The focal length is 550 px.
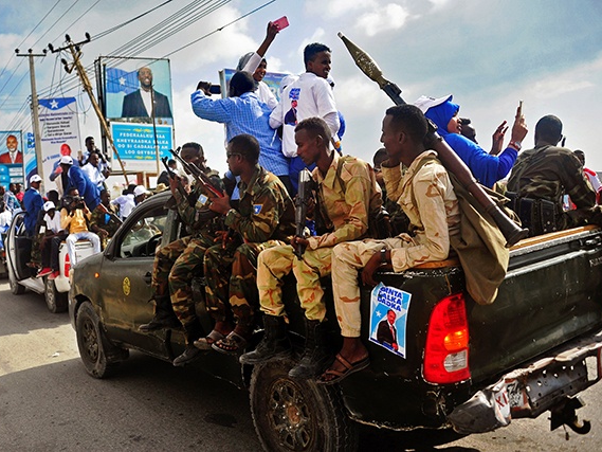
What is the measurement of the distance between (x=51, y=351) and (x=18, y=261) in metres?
4.39

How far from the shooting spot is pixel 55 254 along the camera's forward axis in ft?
28.7

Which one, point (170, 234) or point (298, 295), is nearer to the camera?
point (298, 295)

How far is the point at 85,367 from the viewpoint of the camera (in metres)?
5.74

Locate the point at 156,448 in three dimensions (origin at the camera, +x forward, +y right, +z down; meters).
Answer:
(3.72, -0.98, 1.50)

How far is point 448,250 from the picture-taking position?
2.57m

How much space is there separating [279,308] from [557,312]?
1.49m

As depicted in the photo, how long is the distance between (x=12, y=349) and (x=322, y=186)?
5232 millimetres

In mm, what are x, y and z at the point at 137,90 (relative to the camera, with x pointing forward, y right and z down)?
(30774, -9155, -7560)

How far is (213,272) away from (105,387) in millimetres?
2251

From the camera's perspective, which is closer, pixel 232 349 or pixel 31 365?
pixel 232 349

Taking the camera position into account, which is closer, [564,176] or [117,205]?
[564,176]

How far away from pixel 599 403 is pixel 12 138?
1897 inches

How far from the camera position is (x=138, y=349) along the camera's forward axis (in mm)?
4783

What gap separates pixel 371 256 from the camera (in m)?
2.68

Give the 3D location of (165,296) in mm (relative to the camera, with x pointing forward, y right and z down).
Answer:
(4100, -1006, 526)

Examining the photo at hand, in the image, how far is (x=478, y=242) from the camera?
2536 millimetres

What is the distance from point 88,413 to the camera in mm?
4451

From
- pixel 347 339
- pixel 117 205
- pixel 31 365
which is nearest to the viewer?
pixel 347 339

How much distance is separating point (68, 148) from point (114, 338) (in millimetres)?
25586

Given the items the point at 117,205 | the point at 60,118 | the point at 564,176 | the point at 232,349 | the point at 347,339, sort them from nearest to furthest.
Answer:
the point at 347,339, the point at 232,349, the point at 564,176, the point at 117,205, the point at 60,118

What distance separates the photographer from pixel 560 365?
9.26 ft

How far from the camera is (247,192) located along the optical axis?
144 inches
